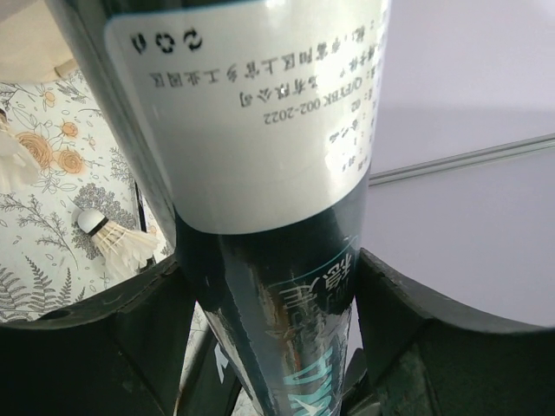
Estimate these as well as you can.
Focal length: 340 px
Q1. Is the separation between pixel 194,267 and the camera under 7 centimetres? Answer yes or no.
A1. no

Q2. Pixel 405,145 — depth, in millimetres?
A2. 911 millimetres, roughly.

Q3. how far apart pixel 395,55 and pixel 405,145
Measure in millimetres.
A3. The distance is about 299 millimetres.

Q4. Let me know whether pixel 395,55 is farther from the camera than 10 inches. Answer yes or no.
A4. yes

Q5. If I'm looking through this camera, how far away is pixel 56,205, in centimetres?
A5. About 35.5 centimetres from the camera.

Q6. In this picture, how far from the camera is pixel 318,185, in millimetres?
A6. Depth: 76 millimetres.

